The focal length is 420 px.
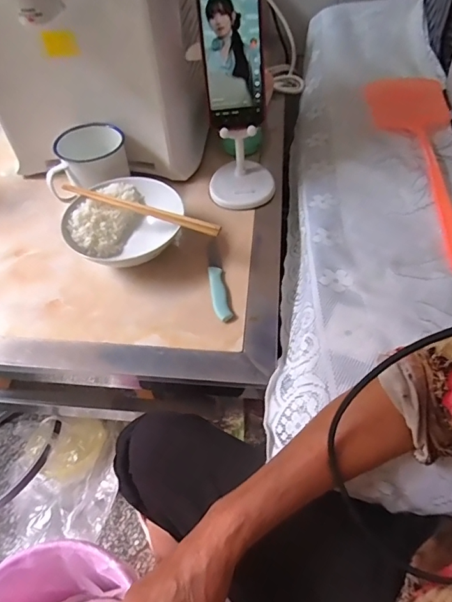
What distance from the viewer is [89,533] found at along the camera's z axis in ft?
2.53

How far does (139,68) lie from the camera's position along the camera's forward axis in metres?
0.54

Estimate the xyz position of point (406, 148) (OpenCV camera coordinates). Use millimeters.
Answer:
(296, -249, 691)

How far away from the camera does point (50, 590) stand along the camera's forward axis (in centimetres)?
63.1

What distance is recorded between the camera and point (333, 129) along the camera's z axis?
713 mm

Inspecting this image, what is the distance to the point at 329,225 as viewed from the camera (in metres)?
0.58

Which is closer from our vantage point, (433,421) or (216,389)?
(433,421)

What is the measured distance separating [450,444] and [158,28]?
544 mm

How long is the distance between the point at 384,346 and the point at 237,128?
0.34 m

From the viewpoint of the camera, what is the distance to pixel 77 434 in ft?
2.74

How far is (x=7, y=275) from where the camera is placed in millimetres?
561

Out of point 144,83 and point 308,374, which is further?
point 144,83

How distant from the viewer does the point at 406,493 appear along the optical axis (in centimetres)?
39.9

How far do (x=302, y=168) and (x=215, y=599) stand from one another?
58.2 cm

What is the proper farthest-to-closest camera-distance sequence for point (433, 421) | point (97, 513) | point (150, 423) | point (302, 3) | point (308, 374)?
point (302, 3) > point (97, 513) > point (150, 423) > point (308, 374) > point (433, 421)

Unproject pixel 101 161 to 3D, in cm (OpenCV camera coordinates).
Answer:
(-17.6, -19.8, 59.4)

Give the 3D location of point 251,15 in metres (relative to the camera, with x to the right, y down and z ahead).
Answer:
(0.029, -0.332, 0.491)

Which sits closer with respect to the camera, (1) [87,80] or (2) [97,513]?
(1) [87,80]

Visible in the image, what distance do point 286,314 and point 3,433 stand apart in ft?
2.60

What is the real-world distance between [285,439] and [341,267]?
226mm

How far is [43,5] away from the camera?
0.45 m

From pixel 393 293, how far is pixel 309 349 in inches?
4.94

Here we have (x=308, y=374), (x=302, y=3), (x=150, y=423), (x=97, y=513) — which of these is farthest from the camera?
(x=302, y=3)
